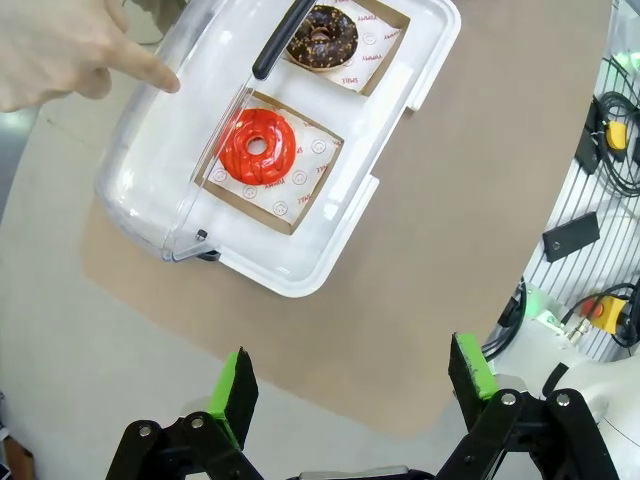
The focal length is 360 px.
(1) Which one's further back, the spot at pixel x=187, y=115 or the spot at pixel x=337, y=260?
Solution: the spot at pixel x=337, y=260
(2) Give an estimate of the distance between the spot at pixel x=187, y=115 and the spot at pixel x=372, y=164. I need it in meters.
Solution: approximately 0.227 meters
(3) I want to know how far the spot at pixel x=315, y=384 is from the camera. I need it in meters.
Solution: approximately 0.486 meters
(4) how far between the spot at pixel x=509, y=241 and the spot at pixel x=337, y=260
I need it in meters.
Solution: approximately 0.247 meters
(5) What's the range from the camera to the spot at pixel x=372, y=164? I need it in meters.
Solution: approximately 0.423 meters
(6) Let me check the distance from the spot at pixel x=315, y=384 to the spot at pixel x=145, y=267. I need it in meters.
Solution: approximately 0.286 meters
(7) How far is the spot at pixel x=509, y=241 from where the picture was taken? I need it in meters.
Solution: approximately 0.464 meters
